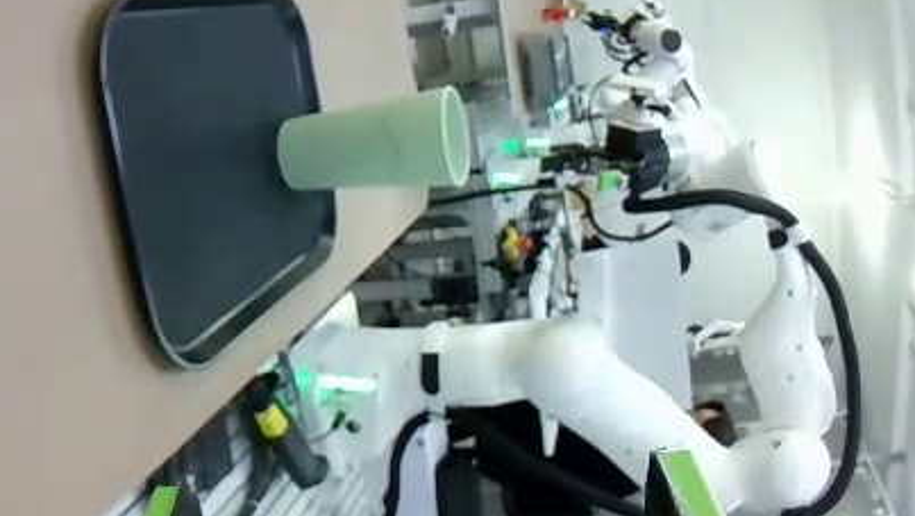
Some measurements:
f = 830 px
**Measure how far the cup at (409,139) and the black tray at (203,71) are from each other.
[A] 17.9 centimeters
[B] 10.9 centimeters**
A

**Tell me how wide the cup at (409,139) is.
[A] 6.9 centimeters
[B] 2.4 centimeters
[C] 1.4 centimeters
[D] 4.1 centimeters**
A

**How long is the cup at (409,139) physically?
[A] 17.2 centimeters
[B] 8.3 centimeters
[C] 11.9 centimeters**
A

